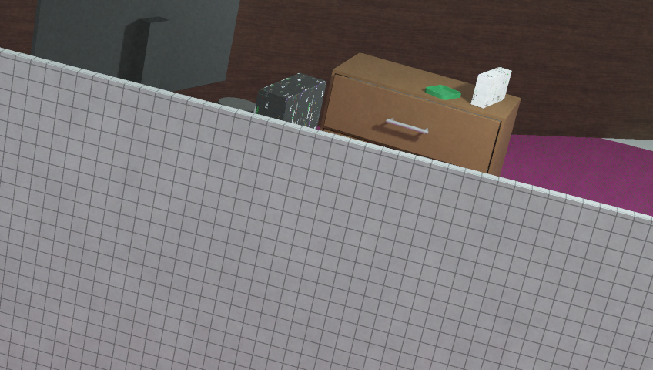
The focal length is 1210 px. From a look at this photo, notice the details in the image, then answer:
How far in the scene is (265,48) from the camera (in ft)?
18.141

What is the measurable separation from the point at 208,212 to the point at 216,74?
68.6 centimetres

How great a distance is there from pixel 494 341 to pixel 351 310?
213mm

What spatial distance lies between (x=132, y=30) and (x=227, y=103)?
0.255 meters

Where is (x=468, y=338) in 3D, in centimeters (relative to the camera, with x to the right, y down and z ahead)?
(20.6, 22.3, 175.2)

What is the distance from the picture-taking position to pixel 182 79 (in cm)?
230.5

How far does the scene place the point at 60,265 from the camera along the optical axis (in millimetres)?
1842

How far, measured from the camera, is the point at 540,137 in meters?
6.470

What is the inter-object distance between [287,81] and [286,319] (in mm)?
565

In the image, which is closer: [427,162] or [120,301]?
[427,162]

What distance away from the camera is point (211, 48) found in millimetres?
2353

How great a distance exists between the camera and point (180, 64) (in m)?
2.284

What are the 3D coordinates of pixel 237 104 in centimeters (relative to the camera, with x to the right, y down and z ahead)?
(-16.9, -15.3, 229.9)

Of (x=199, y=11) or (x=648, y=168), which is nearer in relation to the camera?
(x=199, y=11)

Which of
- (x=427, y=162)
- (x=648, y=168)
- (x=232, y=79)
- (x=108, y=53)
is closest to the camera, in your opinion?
(x=427, y=162)

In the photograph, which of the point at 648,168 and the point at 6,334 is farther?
the point at 648,168

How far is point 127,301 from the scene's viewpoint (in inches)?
72.41

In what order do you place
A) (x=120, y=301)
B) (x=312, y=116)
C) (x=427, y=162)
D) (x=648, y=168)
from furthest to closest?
(x=648, y=168) > (x=312, y=116) > (x=120, y=301) > (x=427, y=162)

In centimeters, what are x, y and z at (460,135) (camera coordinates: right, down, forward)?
(37.9, -14.1, 342.6)

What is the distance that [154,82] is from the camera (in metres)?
2.187

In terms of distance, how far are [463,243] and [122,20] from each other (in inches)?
29.99

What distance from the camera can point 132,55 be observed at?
2.148m

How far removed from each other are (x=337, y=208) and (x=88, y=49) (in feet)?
1.916
